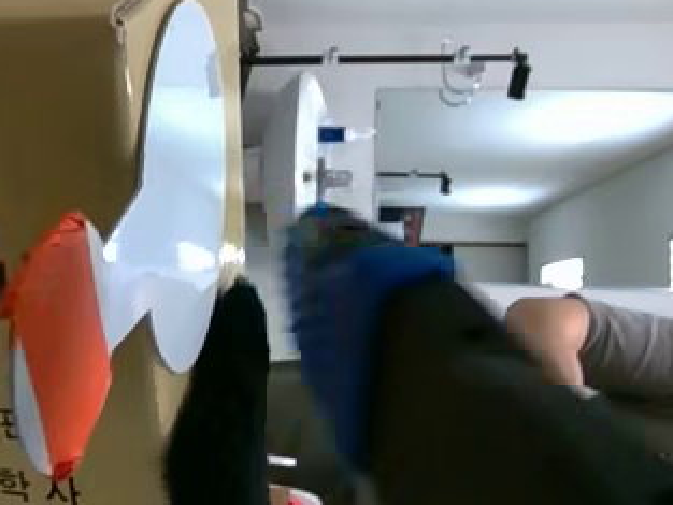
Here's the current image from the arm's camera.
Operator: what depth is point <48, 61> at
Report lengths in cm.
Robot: 11.7 cm
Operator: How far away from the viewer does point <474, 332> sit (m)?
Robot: 0.079 m
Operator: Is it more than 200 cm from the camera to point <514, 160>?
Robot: yes
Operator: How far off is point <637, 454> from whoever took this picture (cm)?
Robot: 6.3 cm
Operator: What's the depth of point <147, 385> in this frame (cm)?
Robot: 14.5 cm
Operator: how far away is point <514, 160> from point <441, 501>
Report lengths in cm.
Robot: 304.2 cm
